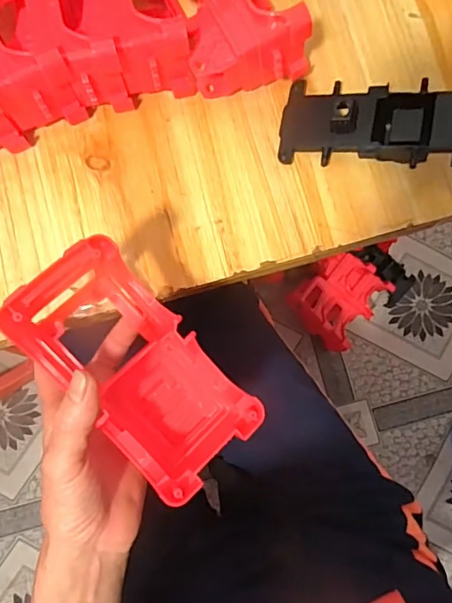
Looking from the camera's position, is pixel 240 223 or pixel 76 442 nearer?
pixel 76 442

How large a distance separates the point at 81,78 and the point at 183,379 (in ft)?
0.769

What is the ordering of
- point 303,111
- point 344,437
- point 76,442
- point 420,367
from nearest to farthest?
point 76,442 < point 303,111 < point 344,437 < point 420,367

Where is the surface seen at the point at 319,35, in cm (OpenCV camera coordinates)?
(8.2, -23.3, 44.2)

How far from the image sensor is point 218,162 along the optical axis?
421 millimetres

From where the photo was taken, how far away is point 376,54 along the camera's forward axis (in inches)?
17.31

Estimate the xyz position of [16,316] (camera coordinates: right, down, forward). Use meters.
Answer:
(-0.117, 0.008, 0.282)

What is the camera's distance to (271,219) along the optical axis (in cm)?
41.2

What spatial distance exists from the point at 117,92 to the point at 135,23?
58 millimetres

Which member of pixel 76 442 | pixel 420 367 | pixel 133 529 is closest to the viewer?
pixel 76 442

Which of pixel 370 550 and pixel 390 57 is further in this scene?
pixel 390 57

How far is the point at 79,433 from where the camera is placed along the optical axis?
274 mm

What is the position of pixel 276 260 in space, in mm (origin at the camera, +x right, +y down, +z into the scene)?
(41, -33, 405)

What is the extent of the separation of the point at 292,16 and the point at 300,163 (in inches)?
4.25

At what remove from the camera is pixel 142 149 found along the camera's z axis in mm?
422

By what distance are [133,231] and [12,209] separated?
101 millimetres

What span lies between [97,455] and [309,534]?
7.32 inches

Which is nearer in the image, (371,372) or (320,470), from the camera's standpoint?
(320,470)

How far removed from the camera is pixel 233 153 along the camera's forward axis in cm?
42.2

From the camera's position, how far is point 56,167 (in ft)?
1.373

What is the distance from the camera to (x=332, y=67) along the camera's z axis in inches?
17.18

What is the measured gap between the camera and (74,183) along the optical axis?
41.6cm

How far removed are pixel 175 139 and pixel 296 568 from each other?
35.1 centimetres
